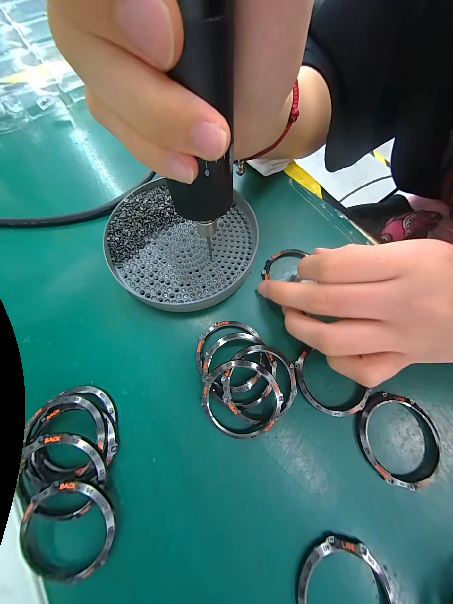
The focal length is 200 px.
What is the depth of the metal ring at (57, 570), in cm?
10.2
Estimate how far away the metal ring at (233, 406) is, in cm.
11.9
